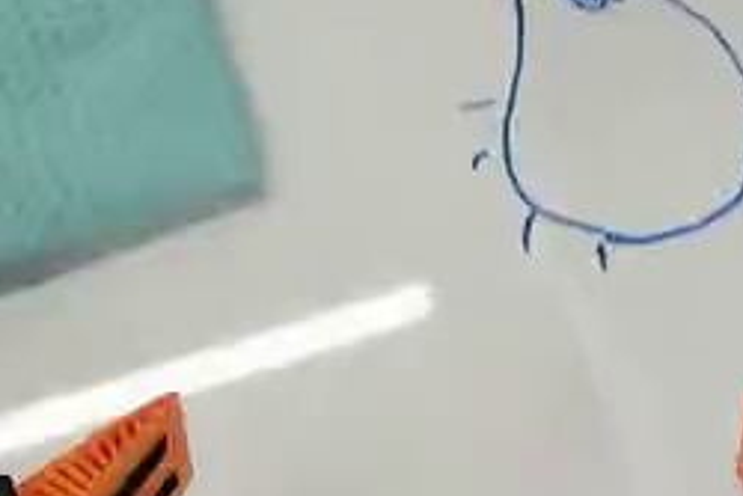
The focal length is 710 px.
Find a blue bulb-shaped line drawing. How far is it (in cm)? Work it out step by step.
Location: (634, 123)
Edge pixels: (473, 152), (683, 1)
Apparent size = sqrt((683 - 473)^2 + (152 - 1)^2) = 259 px
True size ≈ 10.0 cm
Depth = focal length * true size / apparent size = 710 * 10.0 / 259 = 27.4 cm
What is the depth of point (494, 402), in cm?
23.0
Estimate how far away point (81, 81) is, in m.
0.247
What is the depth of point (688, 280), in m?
0.240
